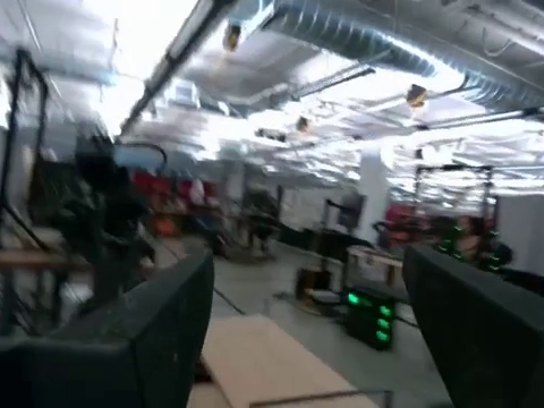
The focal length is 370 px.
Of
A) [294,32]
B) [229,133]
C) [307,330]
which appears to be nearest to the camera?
[294,32]

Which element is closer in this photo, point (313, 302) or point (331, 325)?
point (331, 325)

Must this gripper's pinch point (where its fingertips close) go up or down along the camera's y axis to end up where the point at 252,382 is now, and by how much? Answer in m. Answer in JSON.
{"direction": "down", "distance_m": 0.240}

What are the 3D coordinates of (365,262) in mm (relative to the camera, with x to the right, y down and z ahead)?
(1008, 629, 3995)

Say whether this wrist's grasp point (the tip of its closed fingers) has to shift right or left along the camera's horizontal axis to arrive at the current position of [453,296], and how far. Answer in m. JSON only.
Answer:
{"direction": "right", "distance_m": 0.031}

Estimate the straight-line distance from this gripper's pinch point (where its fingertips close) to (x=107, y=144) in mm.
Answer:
569

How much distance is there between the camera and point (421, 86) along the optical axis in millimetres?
3731

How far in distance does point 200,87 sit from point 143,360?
16.738ft

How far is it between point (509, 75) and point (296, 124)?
2.726m

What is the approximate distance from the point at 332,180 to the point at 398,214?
1.272 meters

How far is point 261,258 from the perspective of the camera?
5.666m

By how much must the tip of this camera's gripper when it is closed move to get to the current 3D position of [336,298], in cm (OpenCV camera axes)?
(79.0, 116.4, 451.1)

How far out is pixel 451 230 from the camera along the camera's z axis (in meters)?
3.676

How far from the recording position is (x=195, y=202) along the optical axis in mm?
5385

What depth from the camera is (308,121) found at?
17.449ft

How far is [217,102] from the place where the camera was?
5.242 metres

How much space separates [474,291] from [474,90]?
13.111 feet

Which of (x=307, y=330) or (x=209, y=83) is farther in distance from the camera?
(x=209, y=83)

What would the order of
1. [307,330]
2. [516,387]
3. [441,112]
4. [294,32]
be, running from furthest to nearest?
[441,112]
[307,330]
[294,32]
[516,387]

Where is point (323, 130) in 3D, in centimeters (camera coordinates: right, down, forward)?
(74.0, -105.3, 530.6)

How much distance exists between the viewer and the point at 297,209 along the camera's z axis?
5437 millimetres

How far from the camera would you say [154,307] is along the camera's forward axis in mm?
69

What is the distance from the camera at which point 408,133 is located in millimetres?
4785

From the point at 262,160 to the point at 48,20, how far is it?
3.061 m

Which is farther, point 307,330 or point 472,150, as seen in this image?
point 472,150

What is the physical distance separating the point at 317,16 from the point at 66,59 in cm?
324.1

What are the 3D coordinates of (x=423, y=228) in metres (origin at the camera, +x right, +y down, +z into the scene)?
(1.594, 0.256, 3.899)
